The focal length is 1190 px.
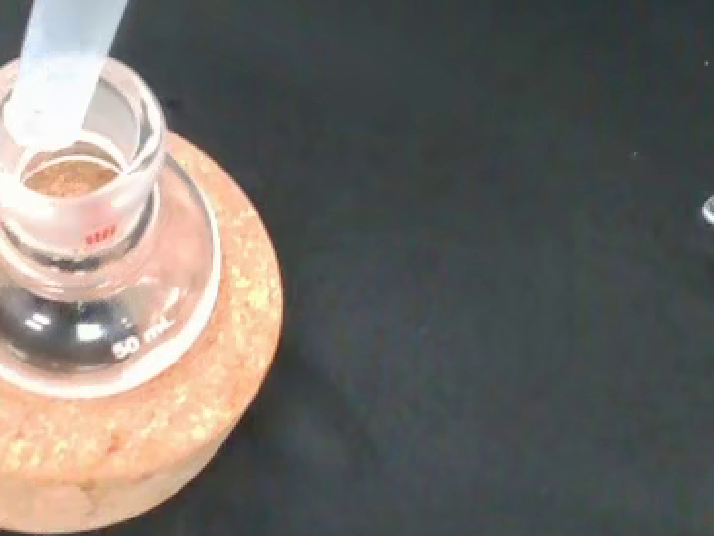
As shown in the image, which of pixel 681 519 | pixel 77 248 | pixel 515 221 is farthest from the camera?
pixel 515 221

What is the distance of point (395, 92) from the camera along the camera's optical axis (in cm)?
30.9

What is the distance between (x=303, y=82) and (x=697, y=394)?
4.87 inches

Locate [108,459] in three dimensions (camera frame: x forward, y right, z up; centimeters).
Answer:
(20.4, -4.2, -3.2)

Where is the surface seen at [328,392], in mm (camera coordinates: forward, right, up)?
(257, -6, -27)

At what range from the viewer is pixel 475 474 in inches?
10.24

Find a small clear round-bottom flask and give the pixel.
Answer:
[79, 266]

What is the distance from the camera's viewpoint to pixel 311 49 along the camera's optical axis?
0.30m

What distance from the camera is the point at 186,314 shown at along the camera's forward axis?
21.3cm

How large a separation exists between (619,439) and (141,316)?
12.6cm

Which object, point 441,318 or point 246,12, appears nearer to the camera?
point 441,318

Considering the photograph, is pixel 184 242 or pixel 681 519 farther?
pixel 681 519

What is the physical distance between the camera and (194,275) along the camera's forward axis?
0.21m

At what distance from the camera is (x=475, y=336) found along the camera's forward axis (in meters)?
0.28

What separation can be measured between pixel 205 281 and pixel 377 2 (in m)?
0.14

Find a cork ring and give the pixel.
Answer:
(59,412)

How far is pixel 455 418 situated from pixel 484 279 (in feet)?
0.13

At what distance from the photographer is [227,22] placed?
30.0cm

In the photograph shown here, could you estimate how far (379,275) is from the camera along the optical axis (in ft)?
0.91
